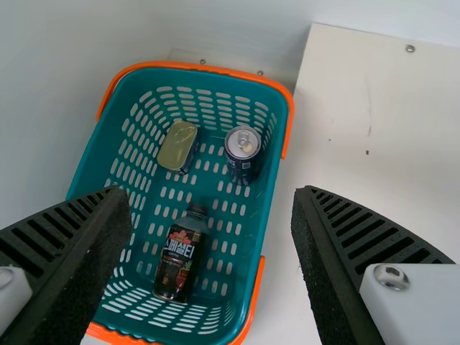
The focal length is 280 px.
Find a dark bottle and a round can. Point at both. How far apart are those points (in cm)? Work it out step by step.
Dark bottle: pixel (177, 267), depth ≈ 45.2 cm
Round can: pixel (241, 143), depth ≈ 42.3 cm
Offset in the image plane ≈ 22.3 cm
Depth offset = 45.2 - 42.3 = 2.9 cm
Straight-line distance = √(offset in the image plane² + depth offset²) = √(22.3² + 2.9²) = 22.5 cm
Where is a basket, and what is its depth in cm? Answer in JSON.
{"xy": [151, 95], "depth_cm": 48.4}
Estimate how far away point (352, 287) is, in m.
0.07
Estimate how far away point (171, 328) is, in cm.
36.0
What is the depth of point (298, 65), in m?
0.60
